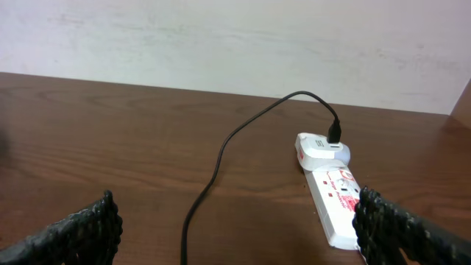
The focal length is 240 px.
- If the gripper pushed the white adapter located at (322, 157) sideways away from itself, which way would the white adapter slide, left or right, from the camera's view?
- Right
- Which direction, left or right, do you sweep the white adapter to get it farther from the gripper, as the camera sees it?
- Right
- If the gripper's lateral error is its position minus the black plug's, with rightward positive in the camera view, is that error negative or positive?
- Negative
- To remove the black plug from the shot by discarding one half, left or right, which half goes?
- Right
